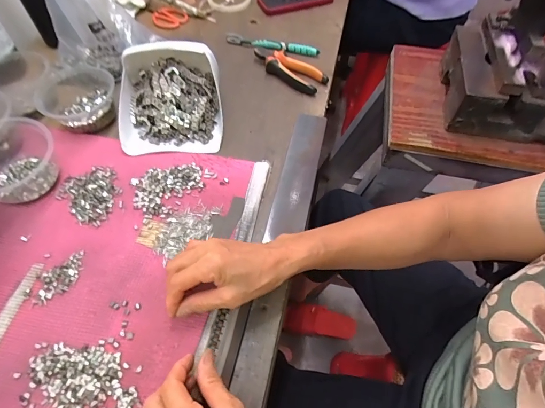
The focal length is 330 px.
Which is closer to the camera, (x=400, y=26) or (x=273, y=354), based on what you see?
(x=273, y=354)

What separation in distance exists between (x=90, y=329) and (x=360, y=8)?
109.7 cm

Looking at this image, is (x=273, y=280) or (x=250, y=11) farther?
(x=250, y=11)

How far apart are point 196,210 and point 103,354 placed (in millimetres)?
190

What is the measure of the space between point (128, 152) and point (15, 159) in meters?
0.153

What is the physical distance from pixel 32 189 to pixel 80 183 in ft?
0.197

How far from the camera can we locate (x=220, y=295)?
12.66 inches

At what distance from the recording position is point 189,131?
50.8 cm

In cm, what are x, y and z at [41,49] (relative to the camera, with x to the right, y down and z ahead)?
(-45.5, -30.5, 65.5)

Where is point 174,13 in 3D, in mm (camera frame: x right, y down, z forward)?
(-210, -412, 716)

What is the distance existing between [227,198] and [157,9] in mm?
551

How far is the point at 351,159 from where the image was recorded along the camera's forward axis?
1.025 m

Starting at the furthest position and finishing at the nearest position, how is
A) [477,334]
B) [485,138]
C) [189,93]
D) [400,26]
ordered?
[400,26] → [485,138] → [189,93] → [477,334]

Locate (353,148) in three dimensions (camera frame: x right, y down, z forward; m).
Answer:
(0.242, -0.164, 0.986)

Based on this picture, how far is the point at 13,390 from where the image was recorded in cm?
32.4

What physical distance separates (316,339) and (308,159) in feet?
2.335

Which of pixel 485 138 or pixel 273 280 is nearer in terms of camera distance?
pixel 273 280

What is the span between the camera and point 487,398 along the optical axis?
276 mm

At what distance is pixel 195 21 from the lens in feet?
2.342

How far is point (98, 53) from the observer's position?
1.837 feet

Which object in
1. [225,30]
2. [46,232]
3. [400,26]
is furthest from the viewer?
[400,26]

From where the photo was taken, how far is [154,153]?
1.624 ft

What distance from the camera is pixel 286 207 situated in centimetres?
44.8
